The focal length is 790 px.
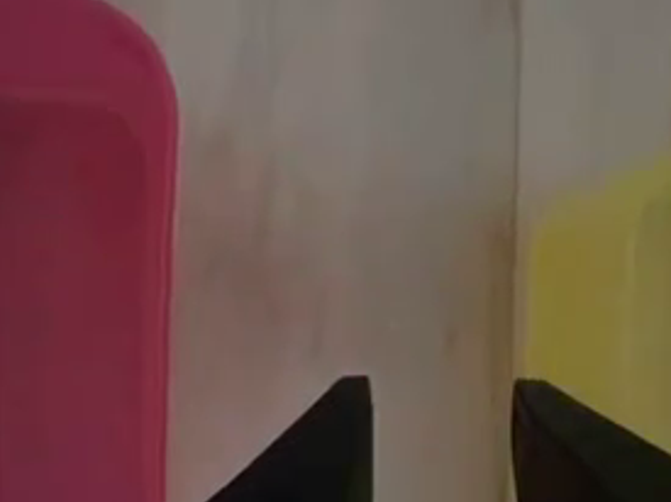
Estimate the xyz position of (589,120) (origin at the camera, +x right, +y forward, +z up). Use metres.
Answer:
(0.072, 0.221, 0.037)

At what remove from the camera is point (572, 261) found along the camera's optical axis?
22.1cm

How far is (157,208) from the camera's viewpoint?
0.205 meters

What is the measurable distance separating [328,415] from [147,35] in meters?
0.141

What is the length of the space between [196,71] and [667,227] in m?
0.139

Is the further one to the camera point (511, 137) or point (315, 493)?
point (511, 137)

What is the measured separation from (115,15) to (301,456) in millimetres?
155

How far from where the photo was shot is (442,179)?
0.216 meters

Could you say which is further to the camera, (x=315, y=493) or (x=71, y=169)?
(x=71, y=169)

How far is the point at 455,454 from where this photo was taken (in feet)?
0.722

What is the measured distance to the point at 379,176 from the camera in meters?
0.213

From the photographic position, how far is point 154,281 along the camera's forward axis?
205 millimetres

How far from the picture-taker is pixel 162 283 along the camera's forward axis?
0.675 ft

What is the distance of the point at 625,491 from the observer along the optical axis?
0.071 metres

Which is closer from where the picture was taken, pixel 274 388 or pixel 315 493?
pixel 315 493

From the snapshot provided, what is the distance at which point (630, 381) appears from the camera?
0.225 metres

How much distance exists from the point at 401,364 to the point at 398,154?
57 mm

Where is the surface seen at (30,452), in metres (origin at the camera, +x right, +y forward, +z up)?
(-0.077, 0.203, -0.051)

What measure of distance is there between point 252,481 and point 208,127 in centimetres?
14.6

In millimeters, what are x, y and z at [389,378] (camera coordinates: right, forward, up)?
(15, 216, -35)

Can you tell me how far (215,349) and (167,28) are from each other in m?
0.083
